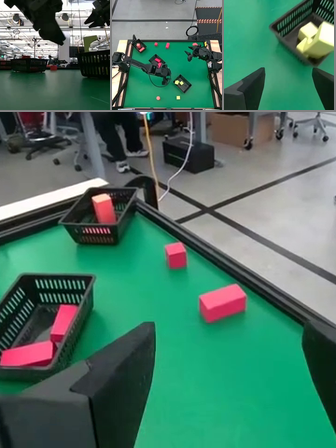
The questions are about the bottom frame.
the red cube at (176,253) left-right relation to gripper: Left
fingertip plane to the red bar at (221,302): 27.7 cm
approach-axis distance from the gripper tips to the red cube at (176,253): 38.7 cm
